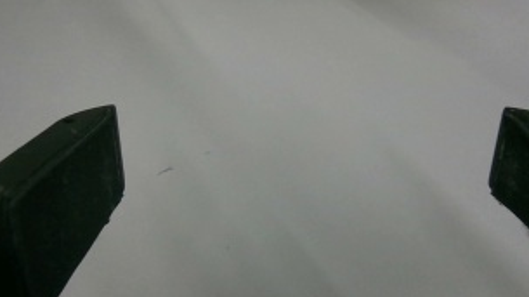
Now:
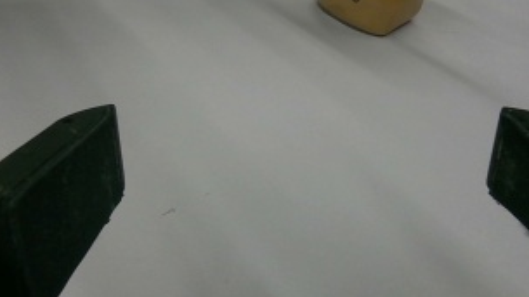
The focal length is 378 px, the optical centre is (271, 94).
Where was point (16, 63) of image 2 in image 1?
[0, 2]
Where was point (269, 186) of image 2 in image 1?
[276, 148]
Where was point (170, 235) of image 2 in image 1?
[166, 196]
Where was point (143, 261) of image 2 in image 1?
[135, 223]
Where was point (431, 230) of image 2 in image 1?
[451, 202]
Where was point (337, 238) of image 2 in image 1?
[349, 207]
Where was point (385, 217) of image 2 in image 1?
[402, 187]
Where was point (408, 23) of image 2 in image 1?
out of view
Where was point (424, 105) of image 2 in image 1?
[448, 65]
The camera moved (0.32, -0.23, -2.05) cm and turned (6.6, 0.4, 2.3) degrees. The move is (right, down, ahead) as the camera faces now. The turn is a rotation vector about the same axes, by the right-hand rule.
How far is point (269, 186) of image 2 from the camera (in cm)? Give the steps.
Match in image 1: (276, 148)
Lens distortion: small
Without the rotation = (276, 148) rotated by (-6.6, -0.4, -2.3) degrees = (277, 193)
Disparity in x = 277 − 269 = 8 px, too small to triangulate
Estimated depth ≈ 18.6 cm
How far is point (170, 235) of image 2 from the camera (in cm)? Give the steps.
Match in image 1: (166, 196)
Lens distortion: small
Without the rotation = (166, 196) rotated by (-6.6, -0.4, -2.3) degrees = (164, 249)
Disparity in y = 249 − 235 = 14 px
Pixels from centre = 249 − 94 = 155 px
Depth = (focal length × move down − pixels from centre × move ahead) ÷ disparity = (378 × (-0.23) − 155 × (-2.05)) ÷ 14 = (-86.94 − (-317.75)) ÷ 14 = 230.81 ÷ 14 = 16.5 cm
